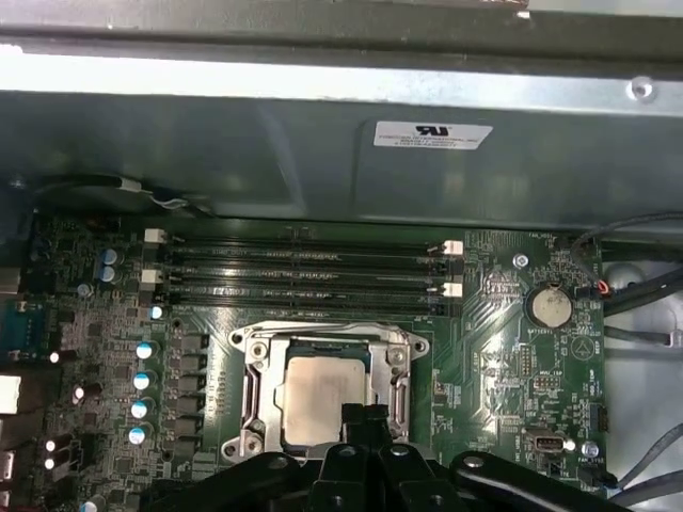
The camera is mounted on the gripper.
[request] Report the point-to-point distance between the cpu at (x=323, y=398) and the board at (x=512, y=352). Give it in centimeters. Digits only.
[reply] 9.9
[request] Which one is more distant from the lens: the spot at pixel (x=597, y=197) or the cpu at (x=323, y=398)?
[reply] cpu at (x=323, y=398)
[request] distance camera the board at (x=512, y=352)
Give it in centimeters. Digits only.
[reply] 21.7
[request] What depth would a depth sensor at the camera report for the closed cover at (x=397, y=382)? Give it in centimeters. Digits only.
[reply] 21.0
